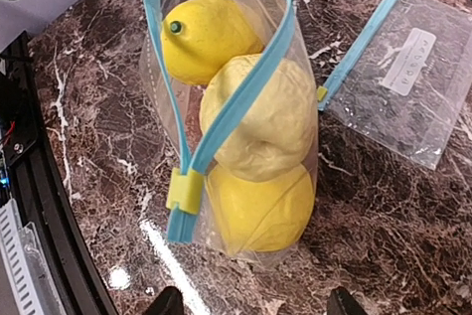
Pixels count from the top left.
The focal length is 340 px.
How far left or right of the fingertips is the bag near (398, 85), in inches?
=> 5.4 in to the right, approximately.
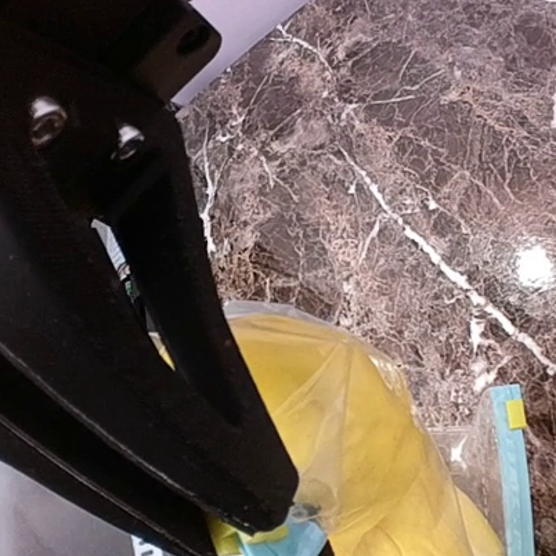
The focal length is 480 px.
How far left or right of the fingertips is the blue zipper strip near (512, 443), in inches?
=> 4.2 in to the right, approximately.
